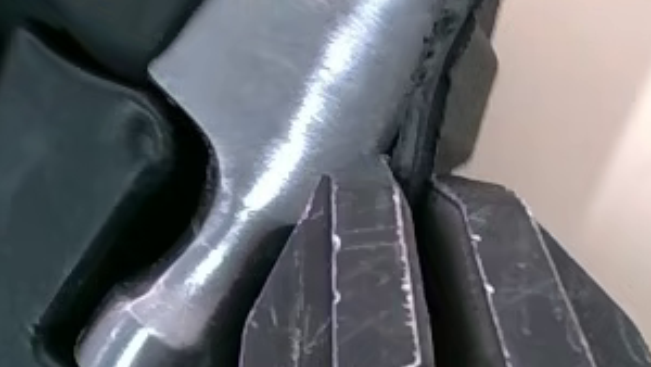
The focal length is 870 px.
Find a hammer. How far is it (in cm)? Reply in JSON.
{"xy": [287, 68], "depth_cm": 9.9}
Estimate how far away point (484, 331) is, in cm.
6.3
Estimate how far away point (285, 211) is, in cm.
9.8
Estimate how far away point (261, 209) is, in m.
0.10
